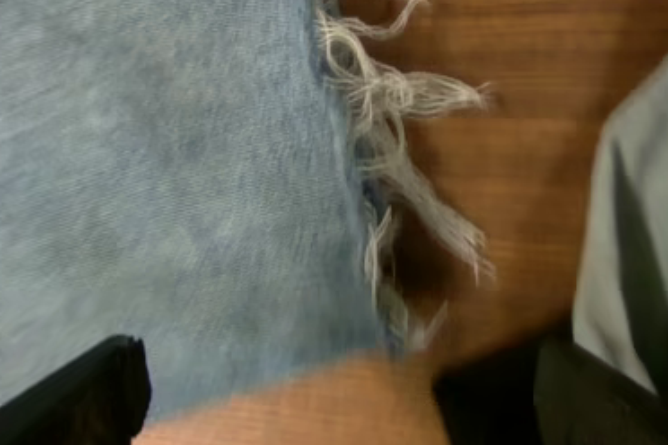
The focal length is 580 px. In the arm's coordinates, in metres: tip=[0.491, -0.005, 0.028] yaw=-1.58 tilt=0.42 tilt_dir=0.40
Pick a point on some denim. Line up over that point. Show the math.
Denim: pixel (65, 171)
Going straight down, the gripper lands at: (368, 302)
Error right in the image ≈ -0.075 m
Error up in the image ≈ 0.028 m
Image right, in the arm's axes = (cos(yaw), sin(yaw)) = (cos(-1.58), sin(-1.58)) = (-0.009, -1.000)
Image up, in the arm's axes = (-sin(yaw), cos(yaw)) = (1.000, -0.009)
Move = error right × image right + error up × image up = -0.075 × (-0.009, -1.000) + 0.028 × (1.000, -0.009) = (0.029, 0.075) m
New position = tip + move = (0.491, -0.005) + (0.029, 0.075) = (0.520, 0.070) m
Distance to move = √(0.029² + 0.075²) = 0.080 m
Lined up before moving (within 0.02 m)? 0.080 ≥ 0.02, so no
